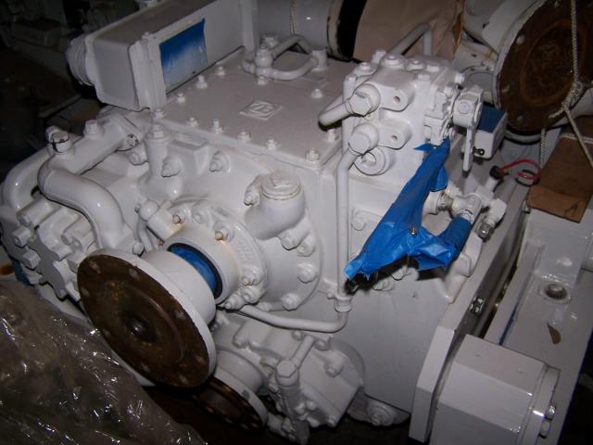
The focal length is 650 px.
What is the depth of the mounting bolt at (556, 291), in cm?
125.0
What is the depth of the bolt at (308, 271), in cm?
118.0
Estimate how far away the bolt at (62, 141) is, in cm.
122.0
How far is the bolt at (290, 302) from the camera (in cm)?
116.7
